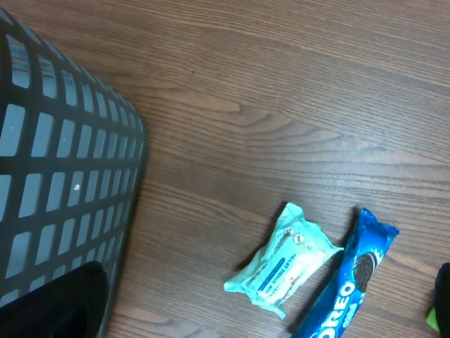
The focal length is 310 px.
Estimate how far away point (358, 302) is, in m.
0.353
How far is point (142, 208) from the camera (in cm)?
39.8
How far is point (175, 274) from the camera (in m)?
0.397
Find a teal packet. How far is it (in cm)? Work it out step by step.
Location: (298, 249)
Edge pixels: (254, 304), (316, 224)
Apparent size = √((316 - 254)² + (304 - 224)²) = 101 px
Actual size ≈ 11.6 cm
Depth = focal length · actual size / apparent size = 310 · 11.6 / 101 = 35.6 cm
